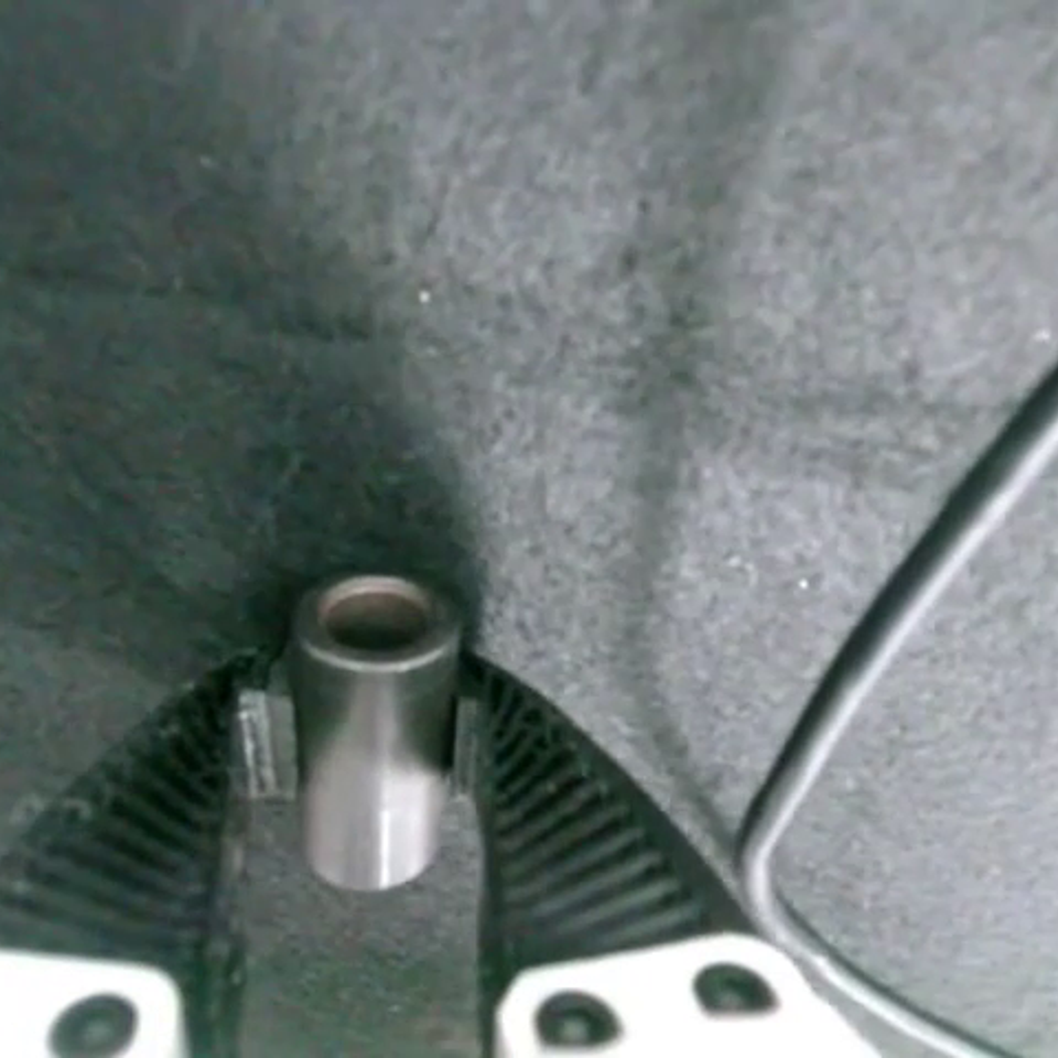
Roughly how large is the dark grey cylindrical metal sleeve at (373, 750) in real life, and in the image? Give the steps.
True size ≈ 4.4 cm
Endpoints: (373, 576), (373, 889)
Apparent size = 889 - 576 = 313 px
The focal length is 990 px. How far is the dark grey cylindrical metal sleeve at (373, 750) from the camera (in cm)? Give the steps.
Distance from the camera = focal length × true size / apparent size = 990 × 4.4 / 313 = 13.9 cm
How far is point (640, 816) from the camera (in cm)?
9.7
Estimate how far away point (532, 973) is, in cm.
8.1
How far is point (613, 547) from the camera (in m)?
0.141
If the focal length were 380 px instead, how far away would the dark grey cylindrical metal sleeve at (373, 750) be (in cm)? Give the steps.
Distance from the camera = focal length × true size / apparent size = 380 × 4.4 / 313 = 5.3 cm
